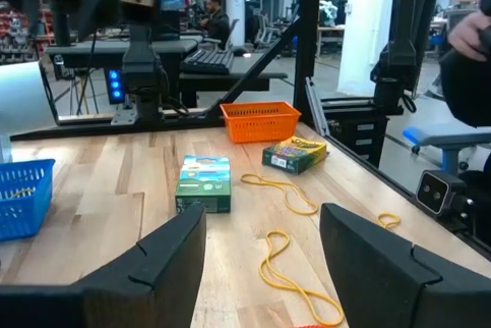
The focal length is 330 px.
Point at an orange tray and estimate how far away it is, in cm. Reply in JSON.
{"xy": [260, 122], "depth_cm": 66.7}
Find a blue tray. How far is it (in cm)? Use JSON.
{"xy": [12, 185], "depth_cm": 44.7}
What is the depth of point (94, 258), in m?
0.35
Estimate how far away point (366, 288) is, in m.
0.08
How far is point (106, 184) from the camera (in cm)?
51.1
